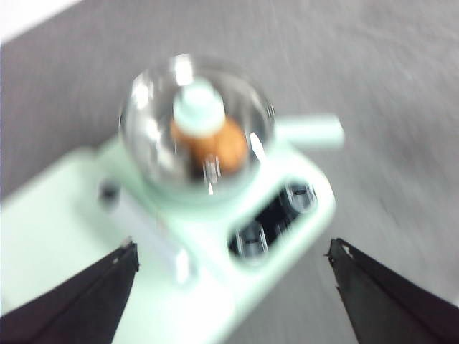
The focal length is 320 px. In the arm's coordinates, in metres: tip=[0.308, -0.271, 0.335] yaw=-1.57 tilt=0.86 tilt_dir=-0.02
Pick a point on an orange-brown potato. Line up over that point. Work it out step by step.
Orange-brown potato: pixel (223, 147)
Spot straight below the gripper: (232, 311)
Error right in the picture ≈ -0.009 m
Error up in the picture ≈ 0.142 m
Picture right, in the arm's axes = (cos(yaw), sin(yaw)) = (cos(-1.57), sin(-1.57)) = (0.001, -1.000)
Picture up, in the arm's axes = (-sin(yaw), cos(yaw)) = (1.000, 0.001)
Move = error right · picture right + error up · picture up = -0.009 · (0.001, -1.000) + 0.142 · (1.000, 0.001) = (0.142, 0.009) m
Goal = tip + move = (0.308, -0.271) + (0.142, 0.009) = (0.450, -0.262) m
Length of the move = √(0.142² + 0.009²) = 0.142 m
Lined up before the move (within 0.02 m)? 0.142 ≥ 0.02, so no
